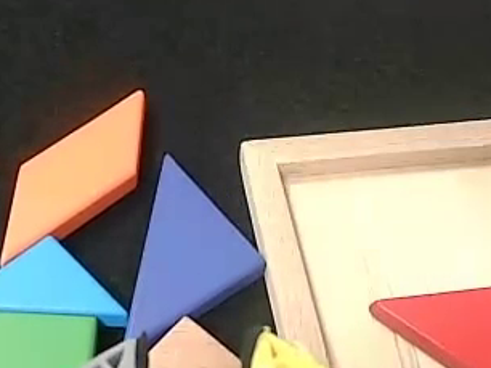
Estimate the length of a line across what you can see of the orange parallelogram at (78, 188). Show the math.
Actual span ~ 2.6 cm
Edge pixels: (51, 145), (96, 216)
Span in pixels = sqrt((96 - 51)**2 + (216 - 145)**2) = 84 px
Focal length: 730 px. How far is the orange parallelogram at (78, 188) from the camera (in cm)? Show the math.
Distance from the camera = focal length * actual span / span in pixels = 730 * 2.6 / 84 = 22.6 cm
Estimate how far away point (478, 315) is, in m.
0.193
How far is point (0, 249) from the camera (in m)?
0.203
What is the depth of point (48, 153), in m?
0.213
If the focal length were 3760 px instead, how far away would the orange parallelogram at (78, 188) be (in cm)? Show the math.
Distance from the camera = focal length * actual span / span in pixels = 3760 * 2.6 / 84 = 116.4 cm
